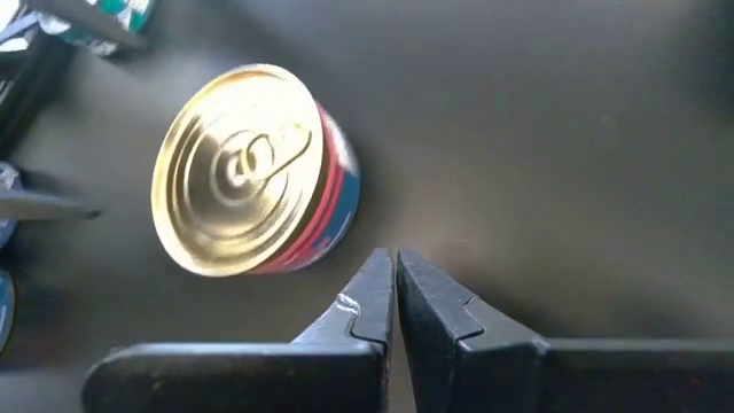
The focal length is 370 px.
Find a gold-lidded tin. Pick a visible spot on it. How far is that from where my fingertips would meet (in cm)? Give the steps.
Where the fingertips would meet: at (400, 270), depth ≈ 10.9 cm
Gold-lidded tin: at (241, 155), depth ≈ 14.1 cm
Forward = object depth - fingertip depth = 14.1 - 10.9 = 3.2 cm
Right of the fingertips ≈ -5.7 cm
Down from the fingertips ≈ -3.8 cm
Straight-line distance = √(forward² + right² + down²) = √(3.2² + (-5.7)² + (-3.8)²) = 7.6 cm
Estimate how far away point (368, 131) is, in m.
0.180
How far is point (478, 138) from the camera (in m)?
0.157
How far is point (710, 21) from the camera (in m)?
0.131
